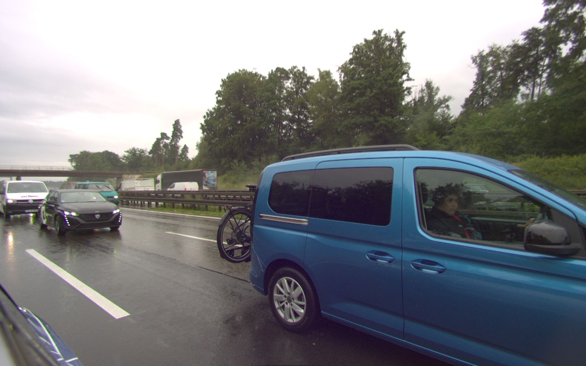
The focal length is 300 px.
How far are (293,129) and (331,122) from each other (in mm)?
13355

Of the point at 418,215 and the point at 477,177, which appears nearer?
the point at 477,177

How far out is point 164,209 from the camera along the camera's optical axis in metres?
20.6

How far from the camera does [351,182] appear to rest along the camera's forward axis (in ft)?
9.10

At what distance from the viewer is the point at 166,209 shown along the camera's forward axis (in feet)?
68.3

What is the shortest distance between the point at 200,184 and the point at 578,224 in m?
33.0

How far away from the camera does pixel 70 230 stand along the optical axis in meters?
9.63

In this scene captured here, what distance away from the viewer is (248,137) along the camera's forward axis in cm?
6481

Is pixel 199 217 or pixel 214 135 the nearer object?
pixel 199 217

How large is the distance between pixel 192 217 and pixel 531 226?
1518cm

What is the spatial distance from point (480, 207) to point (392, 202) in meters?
0.62

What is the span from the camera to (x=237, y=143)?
6958cm

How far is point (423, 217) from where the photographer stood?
8.81ft

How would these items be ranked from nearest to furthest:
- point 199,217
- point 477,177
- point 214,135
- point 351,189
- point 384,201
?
point 477,177 < point 384,201 < point 351,189 < point 199,217 < point 214,135

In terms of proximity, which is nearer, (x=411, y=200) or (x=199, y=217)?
(x=411, y=200)

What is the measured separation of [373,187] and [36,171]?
102 metres

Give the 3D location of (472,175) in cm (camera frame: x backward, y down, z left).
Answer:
(-213, -4, -129)

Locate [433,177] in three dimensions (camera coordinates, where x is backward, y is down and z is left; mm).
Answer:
(-2249, -34, -1072)

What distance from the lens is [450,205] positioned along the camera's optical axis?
2156 mm

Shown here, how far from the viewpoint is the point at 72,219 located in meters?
9.55

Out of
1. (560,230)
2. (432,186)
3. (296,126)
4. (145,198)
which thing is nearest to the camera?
(560,230)

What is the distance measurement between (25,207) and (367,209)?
19.0 m

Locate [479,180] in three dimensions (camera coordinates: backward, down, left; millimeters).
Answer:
(-2089, -11, -1313)
